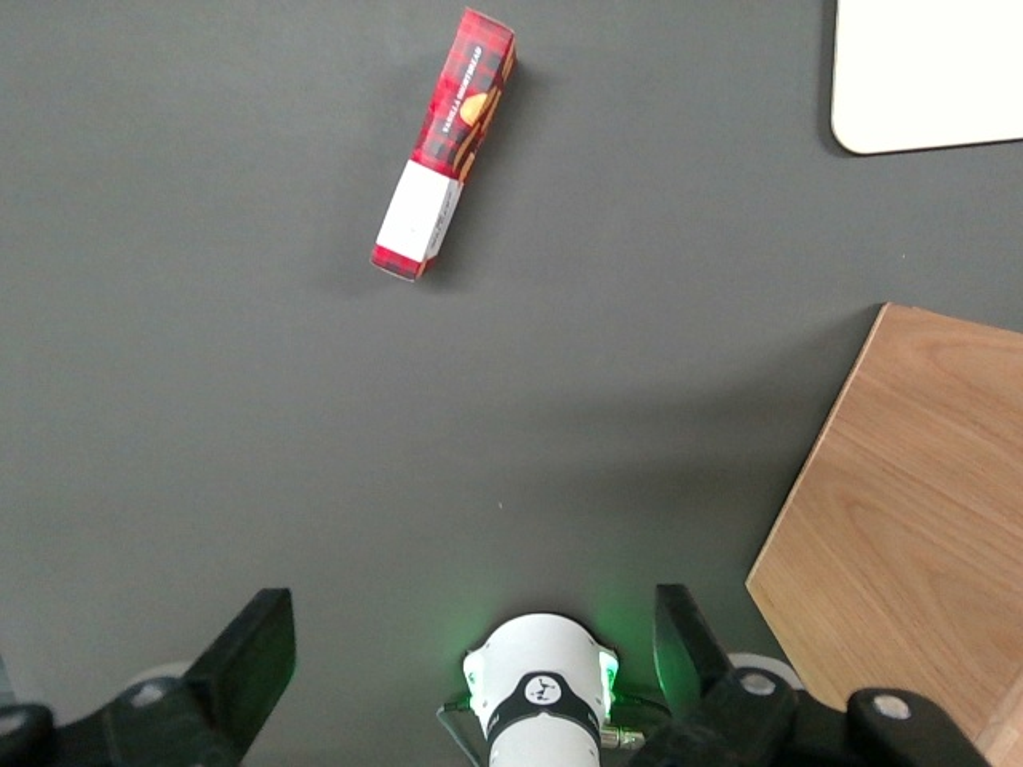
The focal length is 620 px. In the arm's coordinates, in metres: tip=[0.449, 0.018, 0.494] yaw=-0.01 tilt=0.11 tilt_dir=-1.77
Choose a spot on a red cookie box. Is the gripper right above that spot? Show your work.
Red cookie box: pixel (445, 144)
Where the gripper would land: (510, 312)
Gap right in the image: about -0.049 m
Gap up in the image: about 0.152 m
Image right, in the arm's axes = (cos(yaw), sin(yaw)) = (cos(-0.01), sin(-0.01)) = (1.000, -0.010)
Image up, in the arm's axes = (-sin(yaw), cos(yaw)) = (0.010, 1.000)
Move = gap right * image right + gap up * image up = -0.049 * (1.000, -0.010) + 0.152 * (0.010, 1.000) = (-0.047, 0.152) m
New position = tip + move = (0.449, 0.018) + (-0.047, 0.152) = (0.402, 0.170) m
Distance to move = sqrt((-0.047)^2 + 0.152^2) = 0.159 m
Lined up (within 0.02 m)? 0.159 >= 0.02, so no
